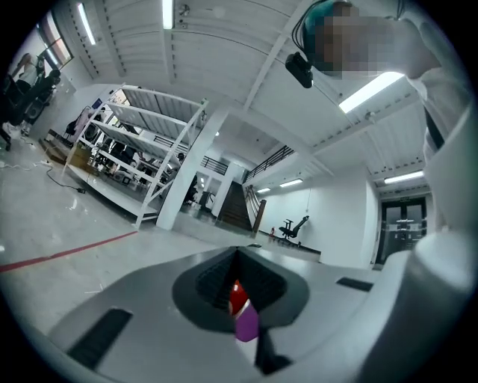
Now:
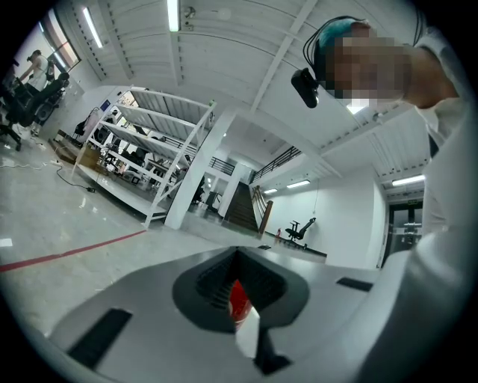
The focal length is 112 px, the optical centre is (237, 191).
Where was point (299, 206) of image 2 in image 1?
[292, 205]
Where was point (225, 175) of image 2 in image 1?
[218, 175]
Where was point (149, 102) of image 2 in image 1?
[141, 101]
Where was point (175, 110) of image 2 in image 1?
[167, 108]
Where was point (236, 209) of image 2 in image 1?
[229, 208]
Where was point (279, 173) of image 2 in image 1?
[272, 173]
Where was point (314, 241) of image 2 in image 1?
[308, 239]
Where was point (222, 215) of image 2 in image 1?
[216, 214]
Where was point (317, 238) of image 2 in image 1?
[311, 236]
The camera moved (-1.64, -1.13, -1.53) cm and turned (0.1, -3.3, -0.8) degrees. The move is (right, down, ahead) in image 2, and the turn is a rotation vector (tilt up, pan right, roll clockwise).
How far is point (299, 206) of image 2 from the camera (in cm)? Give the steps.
Same point in image 1: (292, 205)
Lens distortion: small
With the camera's turn undone = (292, 205) rotated by (-0.1, 3.3, 0.8) degrees = (300, 206)
Shift in x = 300 - 299 = 1 px, too small to triangulate
Estimated depth ≈ 422.9 cm
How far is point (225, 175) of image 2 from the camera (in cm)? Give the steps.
Same point in image 1: (218, 175)
Lens distortion: small
With the camera's turn undone = (218, 175) rotated by (-0.1, 3.3, 0.8) degrees = (225, 175)
Shift in x = 225 - 225 = 0 px, too small to triangulate
Estimated depth ≈ 726.2 cm
